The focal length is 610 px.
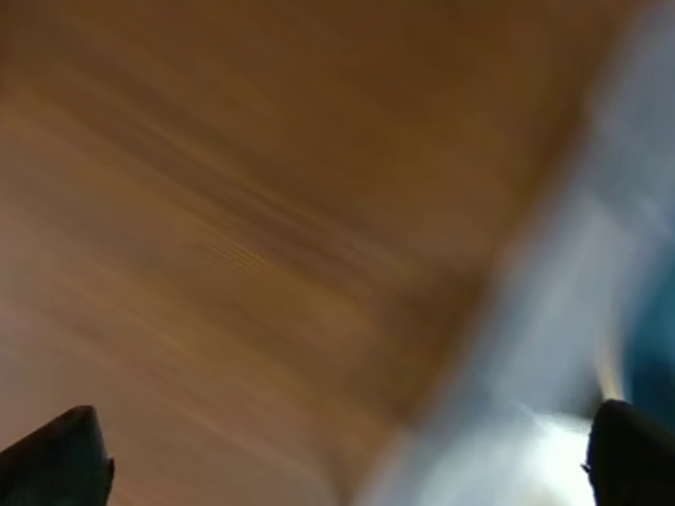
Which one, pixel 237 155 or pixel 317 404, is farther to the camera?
pixel 317 404

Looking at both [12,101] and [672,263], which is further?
[672,263]

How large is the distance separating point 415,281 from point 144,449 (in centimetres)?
17.5

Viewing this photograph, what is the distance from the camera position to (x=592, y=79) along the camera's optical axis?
334 mm

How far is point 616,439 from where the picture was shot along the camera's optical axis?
8.7cm

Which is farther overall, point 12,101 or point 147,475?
point 147,475

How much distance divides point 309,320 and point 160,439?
10.4cm

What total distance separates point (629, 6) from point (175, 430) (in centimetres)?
34.8

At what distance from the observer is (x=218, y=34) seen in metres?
0.31

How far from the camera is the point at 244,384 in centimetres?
33.8

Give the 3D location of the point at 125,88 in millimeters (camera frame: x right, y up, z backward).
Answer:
(-110, 86, -313)

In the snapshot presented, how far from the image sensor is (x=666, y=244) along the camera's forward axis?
0.34 metres

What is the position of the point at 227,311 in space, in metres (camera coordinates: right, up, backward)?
(-0.059, -0.032, -0.333)

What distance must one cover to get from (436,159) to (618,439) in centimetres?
25.8

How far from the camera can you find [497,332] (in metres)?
0.35

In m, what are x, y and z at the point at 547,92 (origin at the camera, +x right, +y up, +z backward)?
(0.119, 0.091, -0.332)

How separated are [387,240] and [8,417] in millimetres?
224

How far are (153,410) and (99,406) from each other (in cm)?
2.8

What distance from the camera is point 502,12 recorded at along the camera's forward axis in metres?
0.33

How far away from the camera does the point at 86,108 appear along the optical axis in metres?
0.31

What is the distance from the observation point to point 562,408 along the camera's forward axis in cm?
35.5
